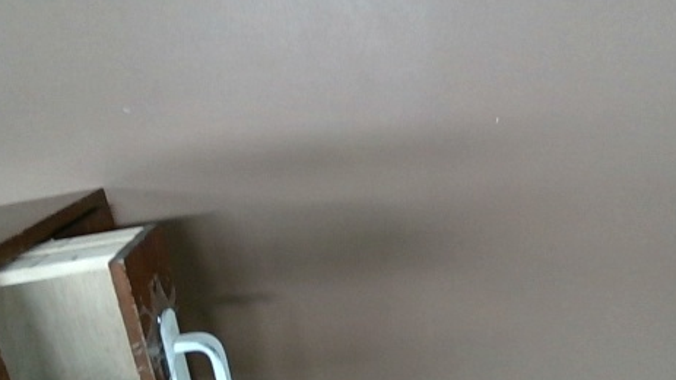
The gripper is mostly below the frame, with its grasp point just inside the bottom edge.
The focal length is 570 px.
With the gripper as reference, the white handle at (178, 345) sits to the left.
Depth-wise, along the approach, the white handle lies in front of the fingers by 8 inches.
